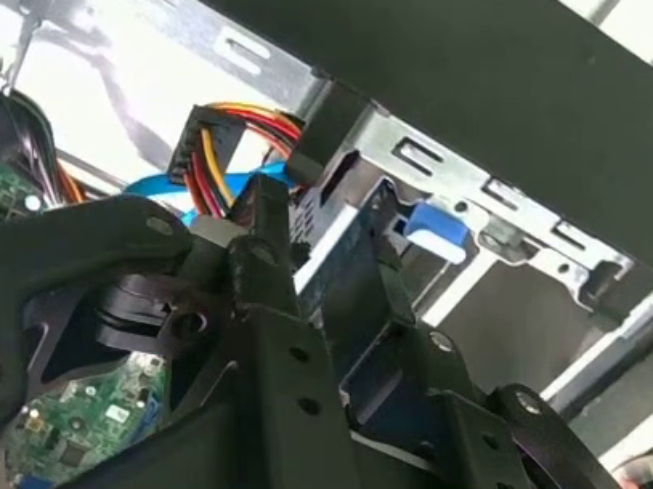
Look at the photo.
1. Which is nearest the camera out of the surface at (71,297) and the surface at (398,223)?
The surface at (71,297)
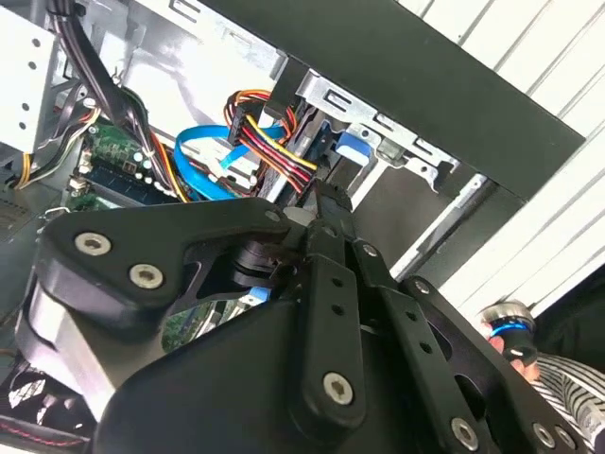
2. Which is nearest the camera out of the surface at (561,146) and the surface at (560,244)?
The surface at (561,146)
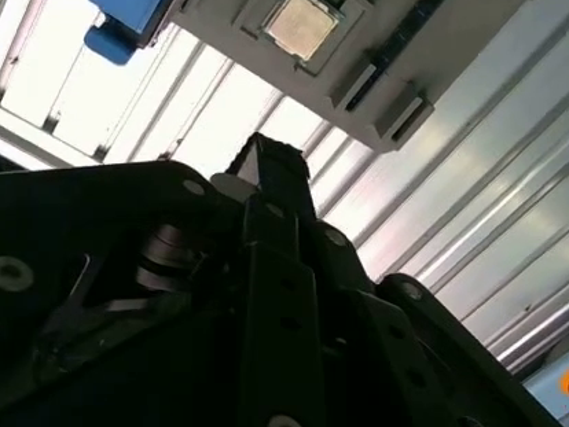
3. Which is nearest the camera out of the surface at (253,240) and the surface at (396,63)?
The surface at (253,240)
